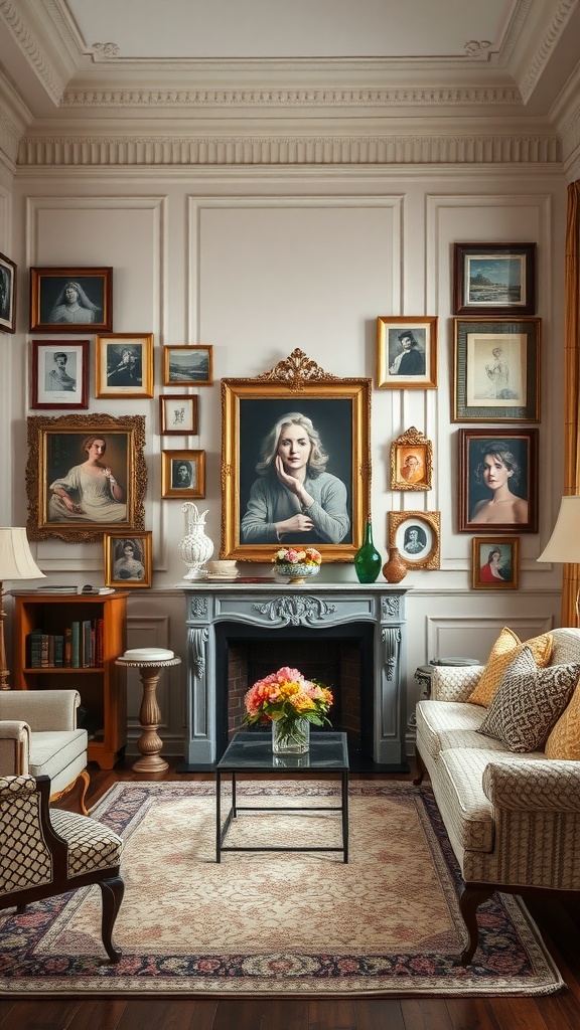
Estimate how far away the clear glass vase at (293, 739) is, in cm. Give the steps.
Edges: (271, 737), (309, 737)
True size: about 17.3 cm
Apparent size = 309 - 271 = 38 px
Focal length: about 890 px
Distance = focal length * true size / apparent size = 890 * 17.3 / 38 = 405.2 cm
